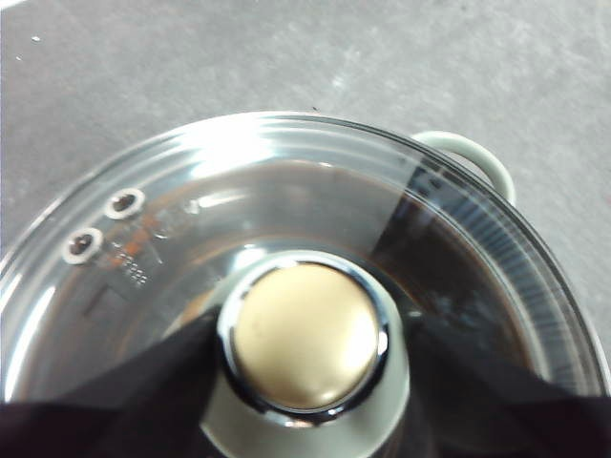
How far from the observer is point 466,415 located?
3.52 inches

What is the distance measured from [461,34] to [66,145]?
1.325 ft

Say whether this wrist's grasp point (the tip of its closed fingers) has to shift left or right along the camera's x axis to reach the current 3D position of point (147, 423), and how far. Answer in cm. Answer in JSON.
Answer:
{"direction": "left", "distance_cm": 3.1}

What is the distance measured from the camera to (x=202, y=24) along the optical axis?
17.77 inches

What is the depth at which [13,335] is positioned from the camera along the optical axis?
16.7 cm

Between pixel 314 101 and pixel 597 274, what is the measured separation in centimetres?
28.0

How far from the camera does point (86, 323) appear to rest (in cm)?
18.8

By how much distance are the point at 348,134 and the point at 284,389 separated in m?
0.150

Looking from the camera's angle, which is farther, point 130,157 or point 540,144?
point 540,144

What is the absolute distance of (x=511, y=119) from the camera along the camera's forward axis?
0.414m

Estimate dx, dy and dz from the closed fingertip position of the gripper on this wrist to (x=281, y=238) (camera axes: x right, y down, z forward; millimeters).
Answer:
(-17, -22, 98)

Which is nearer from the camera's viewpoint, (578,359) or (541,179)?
(578,359)

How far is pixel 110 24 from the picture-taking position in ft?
1.458

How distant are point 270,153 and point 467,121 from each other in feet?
0.852

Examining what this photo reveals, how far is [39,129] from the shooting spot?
1.243 feet

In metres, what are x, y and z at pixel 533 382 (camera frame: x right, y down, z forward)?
(0.043, 0.030, 0.085)

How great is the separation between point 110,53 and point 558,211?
0.438 metres

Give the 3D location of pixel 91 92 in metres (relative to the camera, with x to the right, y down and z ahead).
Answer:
(-0.203, -0.126, 0.400)

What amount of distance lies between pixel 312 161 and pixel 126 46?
0.313 m

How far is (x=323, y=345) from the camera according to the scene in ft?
0.352

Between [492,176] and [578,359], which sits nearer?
[578,359]

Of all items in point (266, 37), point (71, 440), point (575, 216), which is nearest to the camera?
point (71, 440)

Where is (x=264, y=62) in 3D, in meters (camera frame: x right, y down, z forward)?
(-0.047, -0.166, 0.430)

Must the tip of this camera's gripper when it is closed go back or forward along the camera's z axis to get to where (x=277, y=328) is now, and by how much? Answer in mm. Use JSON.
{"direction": "back", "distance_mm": 24}

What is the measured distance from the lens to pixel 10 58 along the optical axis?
1.367ft

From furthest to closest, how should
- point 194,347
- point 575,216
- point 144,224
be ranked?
point 575,216, point 144,224, point 194,347

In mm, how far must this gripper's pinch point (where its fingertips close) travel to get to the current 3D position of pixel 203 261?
104
